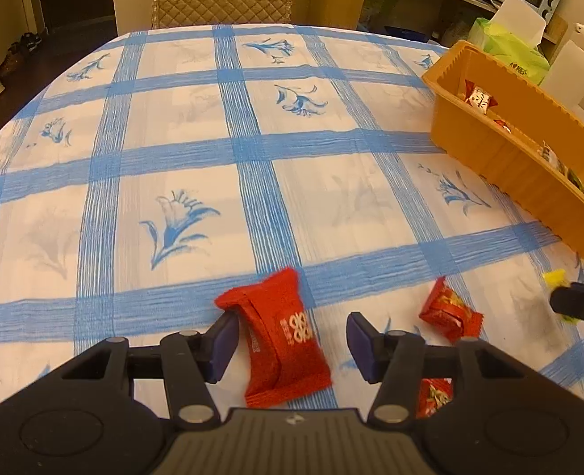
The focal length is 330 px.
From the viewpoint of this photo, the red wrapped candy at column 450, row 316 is 7 in away.
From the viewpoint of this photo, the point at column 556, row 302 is 7 in away.
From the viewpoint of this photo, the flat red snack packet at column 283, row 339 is 6 in away.
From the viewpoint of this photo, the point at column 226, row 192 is 9 in away.
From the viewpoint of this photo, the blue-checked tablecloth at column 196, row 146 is 10 in away.
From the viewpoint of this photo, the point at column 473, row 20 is 35 in away.
